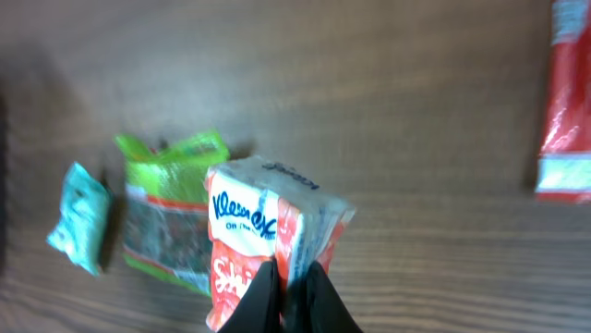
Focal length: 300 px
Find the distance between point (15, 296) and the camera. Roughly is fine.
Its depth is about 0.46m.

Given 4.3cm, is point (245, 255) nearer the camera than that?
No

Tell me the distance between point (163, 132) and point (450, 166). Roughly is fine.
Best guess: 0.30m.

